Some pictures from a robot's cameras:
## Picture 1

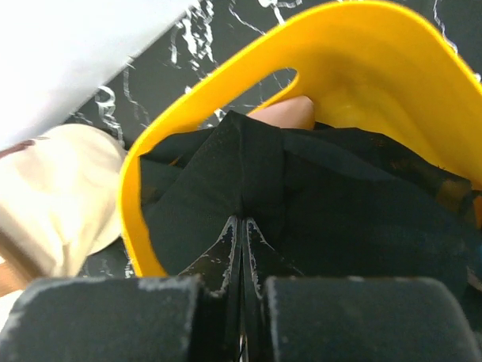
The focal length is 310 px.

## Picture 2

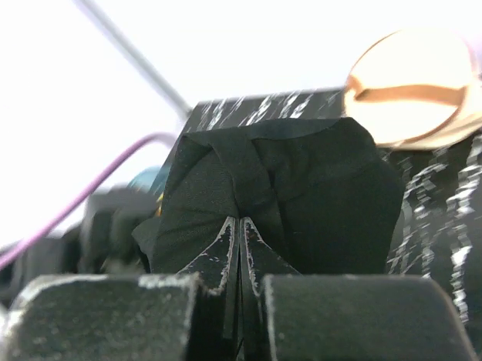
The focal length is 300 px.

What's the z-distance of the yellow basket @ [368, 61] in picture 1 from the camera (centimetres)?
19.1 cm

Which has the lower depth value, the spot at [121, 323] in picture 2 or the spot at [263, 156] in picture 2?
The spot at [121, 323] in picture 2

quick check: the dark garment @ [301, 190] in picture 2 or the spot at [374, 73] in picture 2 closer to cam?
The dark garment @ [301, 190] in picture 2

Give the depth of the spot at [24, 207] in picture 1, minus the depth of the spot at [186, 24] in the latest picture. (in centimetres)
-45.6 cm

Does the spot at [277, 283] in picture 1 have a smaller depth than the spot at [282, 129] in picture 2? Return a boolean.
True

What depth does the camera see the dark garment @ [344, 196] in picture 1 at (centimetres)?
15.2 cm

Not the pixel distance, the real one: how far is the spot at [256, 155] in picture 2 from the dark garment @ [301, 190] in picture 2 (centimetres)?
2.8 cm

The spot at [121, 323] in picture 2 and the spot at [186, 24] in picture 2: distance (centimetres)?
76.9 cm

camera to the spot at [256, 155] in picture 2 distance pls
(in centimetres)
14.8 cm

